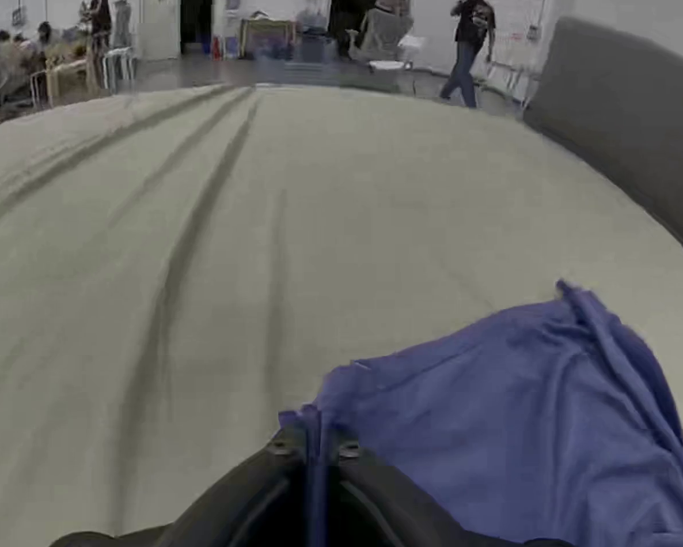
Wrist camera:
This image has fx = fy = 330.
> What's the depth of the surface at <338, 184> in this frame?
It's about 407 millimetres away.
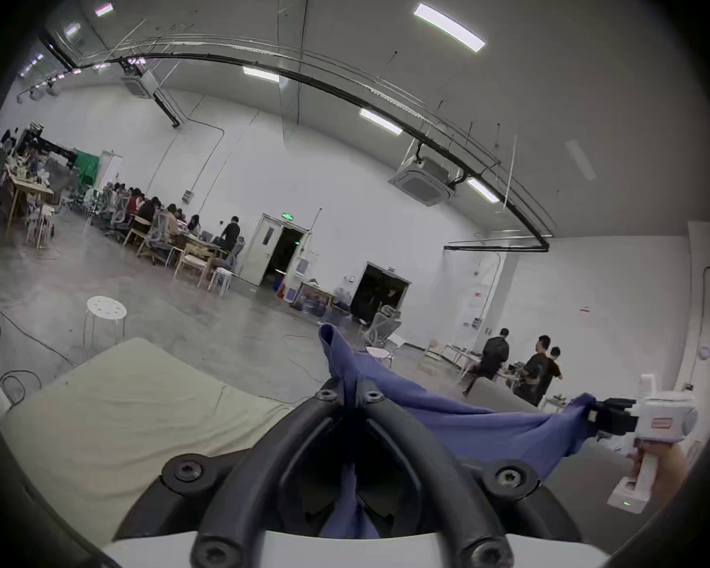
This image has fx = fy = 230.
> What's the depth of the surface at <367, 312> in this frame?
It's about 7301 millimetres away.
